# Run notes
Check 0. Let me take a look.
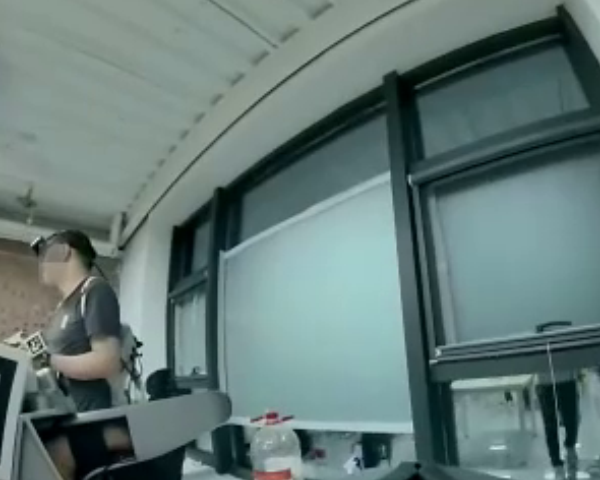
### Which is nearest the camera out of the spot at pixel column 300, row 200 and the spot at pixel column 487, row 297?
spot at pixel column 487, row 297

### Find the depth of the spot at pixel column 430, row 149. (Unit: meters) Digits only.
1.46

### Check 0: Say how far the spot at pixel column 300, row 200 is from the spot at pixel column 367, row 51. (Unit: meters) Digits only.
0.96

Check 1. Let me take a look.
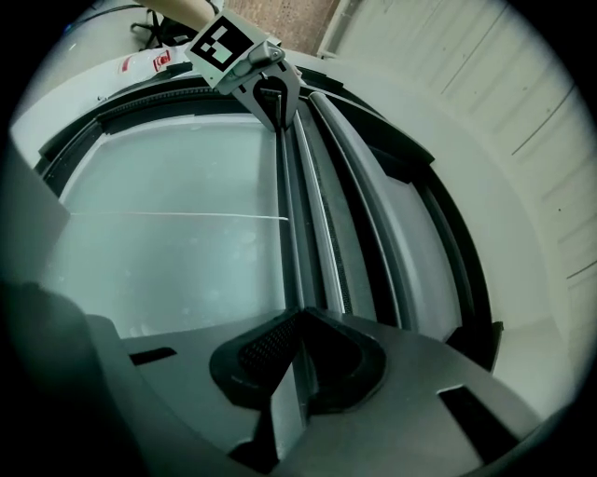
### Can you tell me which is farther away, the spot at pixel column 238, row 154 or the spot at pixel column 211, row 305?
spot at pixel column 238, row 154

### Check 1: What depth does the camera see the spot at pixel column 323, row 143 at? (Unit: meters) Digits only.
0.19

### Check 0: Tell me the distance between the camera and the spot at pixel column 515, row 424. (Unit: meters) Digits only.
0.79

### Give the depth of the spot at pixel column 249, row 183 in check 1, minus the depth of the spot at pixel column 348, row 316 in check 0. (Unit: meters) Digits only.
-1.21

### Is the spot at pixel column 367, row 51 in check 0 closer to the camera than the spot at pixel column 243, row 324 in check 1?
No

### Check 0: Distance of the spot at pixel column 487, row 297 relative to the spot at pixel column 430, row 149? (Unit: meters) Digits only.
0.84

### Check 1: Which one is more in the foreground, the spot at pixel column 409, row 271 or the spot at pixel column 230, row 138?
spot at pixel column 409, row 271

